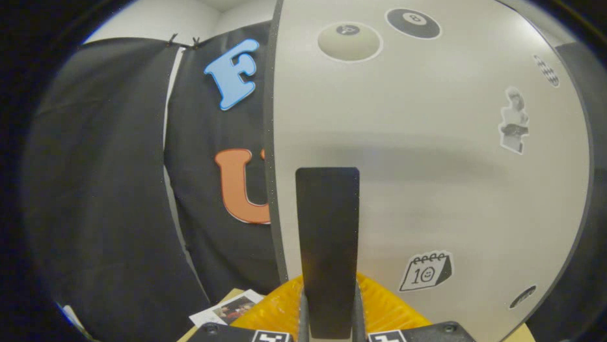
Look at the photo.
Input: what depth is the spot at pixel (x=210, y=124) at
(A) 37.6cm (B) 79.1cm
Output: B
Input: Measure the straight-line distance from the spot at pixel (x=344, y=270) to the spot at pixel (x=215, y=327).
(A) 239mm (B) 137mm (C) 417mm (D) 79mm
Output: D
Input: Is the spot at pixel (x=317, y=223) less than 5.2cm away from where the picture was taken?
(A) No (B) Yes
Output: A
